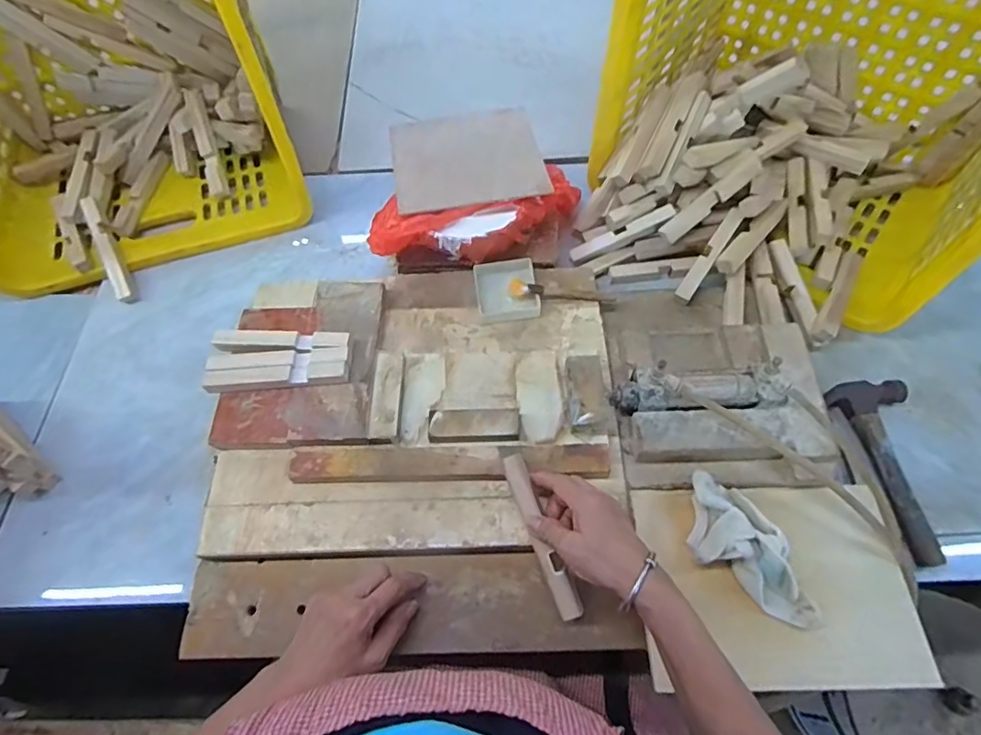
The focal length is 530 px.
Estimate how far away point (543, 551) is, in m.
0.479
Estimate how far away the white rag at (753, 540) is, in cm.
48.6
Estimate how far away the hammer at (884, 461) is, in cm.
54.7
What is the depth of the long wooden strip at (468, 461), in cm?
52.2
